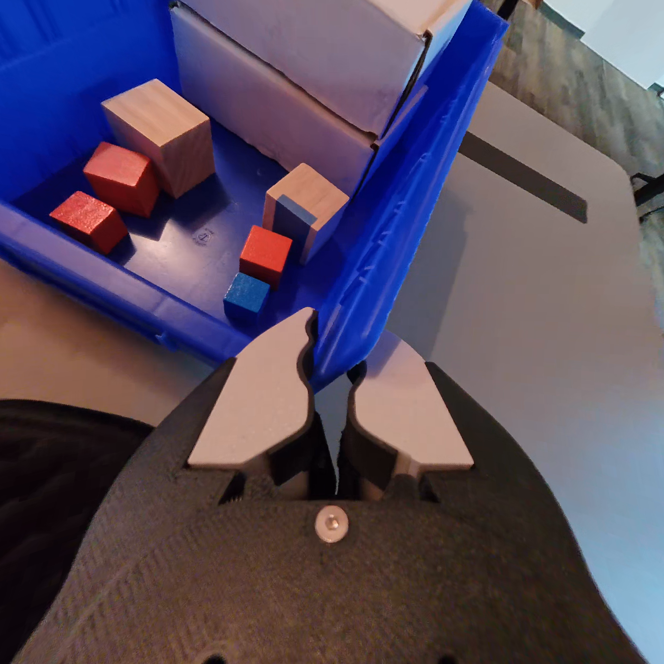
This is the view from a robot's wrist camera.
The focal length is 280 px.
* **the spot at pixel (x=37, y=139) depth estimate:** 15cm
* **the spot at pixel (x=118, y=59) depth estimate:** 17cm
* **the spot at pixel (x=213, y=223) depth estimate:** 19cm
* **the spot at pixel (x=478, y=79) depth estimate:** 18cm
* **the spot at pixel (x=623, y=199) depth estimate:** 39cm
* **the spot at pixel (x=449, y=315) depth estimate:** 23cm
